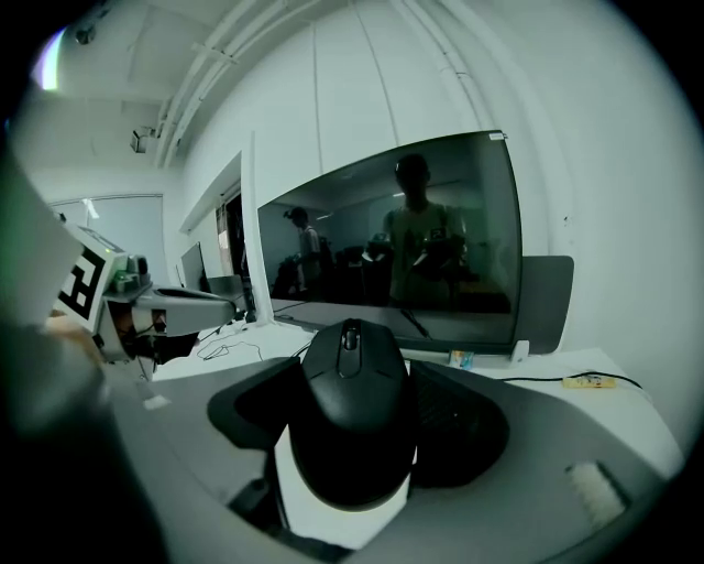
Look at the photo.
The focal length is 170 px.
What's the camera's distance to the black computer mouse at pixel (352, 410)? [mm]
73 millimetres.
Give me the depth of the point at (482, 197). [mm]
194 millimetres.
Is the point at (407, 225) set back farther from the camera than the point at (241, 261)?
No.
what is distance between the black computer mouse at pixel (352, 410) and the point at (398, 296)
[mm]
236 millimetres.
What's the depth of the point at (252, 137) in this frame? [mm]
693 millimetres.
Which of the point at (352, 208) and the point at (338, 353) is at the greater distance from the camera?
The point at (352, 208).
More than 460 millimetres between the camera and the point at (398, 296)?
No.
